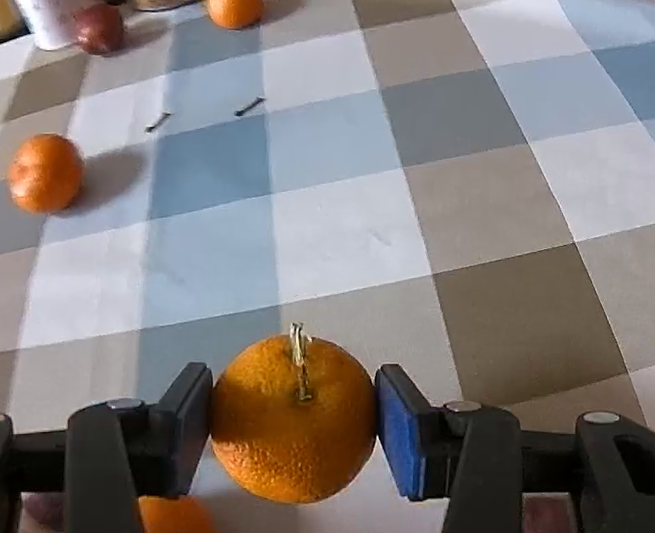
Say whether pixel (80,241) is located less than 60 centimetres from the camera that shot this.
yes
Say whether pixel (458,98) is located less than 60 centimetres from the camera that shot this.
yes
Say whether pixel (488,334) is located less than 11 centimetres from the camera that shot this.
no
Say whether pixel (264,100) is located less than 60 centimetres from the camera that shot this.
yes
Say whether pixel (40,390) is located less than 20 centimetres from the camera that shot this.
no
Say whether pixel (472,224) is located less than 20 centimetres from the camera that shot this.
no
